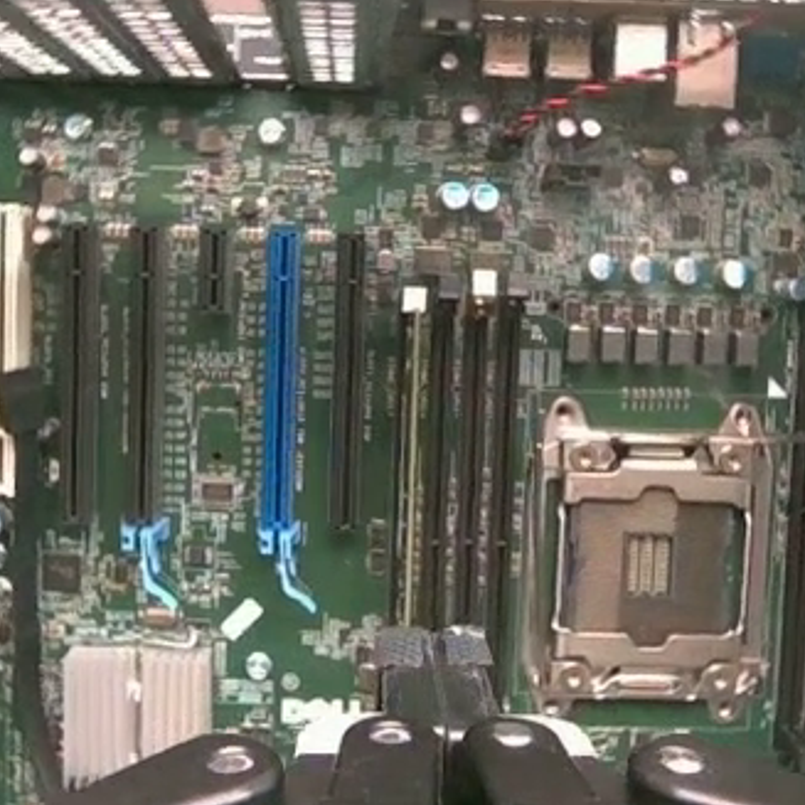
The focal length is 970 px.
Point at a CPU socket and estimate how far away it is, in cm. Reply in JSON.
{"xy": [656, 523], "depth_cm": 30.3}
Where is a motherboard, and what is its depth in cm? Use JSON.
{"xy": [402, 358], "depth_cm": 29.9}
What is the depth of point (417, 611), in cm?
30.3
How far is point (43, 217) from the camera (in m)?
0.285
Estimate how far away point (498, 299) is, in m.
0.297
